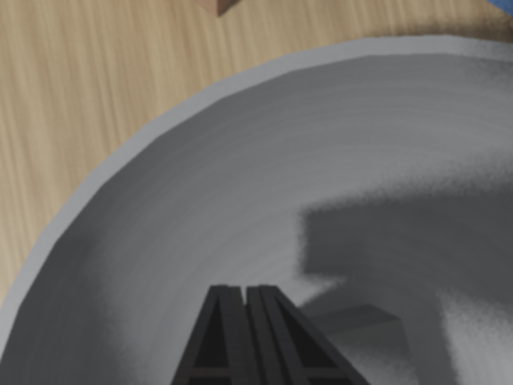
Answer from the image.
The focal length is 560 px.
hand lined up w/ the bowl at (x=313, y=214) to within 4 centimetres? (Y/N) Y.
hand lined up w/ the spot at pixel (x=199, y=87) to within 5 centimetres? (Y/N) Y.
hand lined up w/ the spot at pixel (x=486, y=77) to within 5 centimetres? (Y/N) N.
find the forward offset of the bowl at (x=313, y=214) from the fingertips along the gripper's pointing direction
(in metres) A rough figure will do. 0.04
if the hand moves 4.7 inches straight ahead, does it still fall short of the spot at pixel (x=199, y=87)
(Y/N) N.
